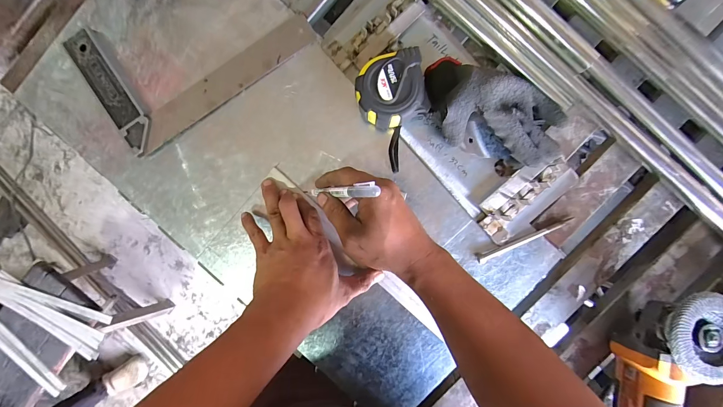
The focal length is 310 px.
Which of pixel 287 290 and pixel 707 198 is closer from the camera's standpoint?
pixel 287 290

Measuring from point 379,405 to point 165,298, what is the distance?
49.77 inches

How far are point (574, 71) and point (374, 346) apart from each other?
44.0cm

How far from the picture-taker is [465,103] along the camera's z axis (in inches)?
13.98

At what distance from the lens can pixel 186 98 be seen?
16.76 inches

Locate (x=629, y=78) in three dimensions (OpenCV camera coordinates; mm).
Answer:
(345, -161, 403)

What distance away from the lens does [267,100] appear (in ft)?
1.388

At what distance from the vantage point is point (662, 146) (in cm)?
39.9

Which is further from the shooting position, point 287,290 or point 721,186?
point 721,186

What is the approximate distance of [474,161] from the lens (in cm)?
41.5

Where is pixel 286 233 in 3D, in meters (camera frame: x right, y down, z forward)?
(-0.090, 0.036, 0.373)

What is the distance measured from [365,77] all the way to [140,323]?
4.935ft

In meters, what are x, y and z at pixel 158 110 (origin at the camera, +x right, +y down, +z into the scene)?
(-0.278, -0.127, 0.427)

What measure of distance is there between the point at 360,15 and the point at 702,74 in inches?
16.70

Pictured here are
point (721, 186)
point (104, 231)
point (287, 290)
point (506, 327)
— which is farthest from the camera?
point (104, 231)

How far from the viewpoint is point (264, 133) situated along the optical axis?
42.9 cm

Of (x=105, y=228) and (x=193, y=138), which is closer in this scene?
(x=193, y=138)

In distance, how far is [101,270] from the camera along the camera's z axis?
1.328m

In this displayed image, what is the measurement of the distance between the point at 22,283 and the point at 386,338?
1181 millimetres

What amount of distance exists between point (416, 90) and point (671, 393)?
1.475 ft

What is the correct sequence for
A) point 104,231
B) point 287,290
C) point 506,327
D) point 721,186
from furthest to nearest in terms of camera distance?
point 104,231 → point 721,186 → point 287,290 → point 506,327

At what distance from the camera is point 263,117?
42.5 cm

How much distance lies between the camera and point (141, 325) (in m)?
1.335
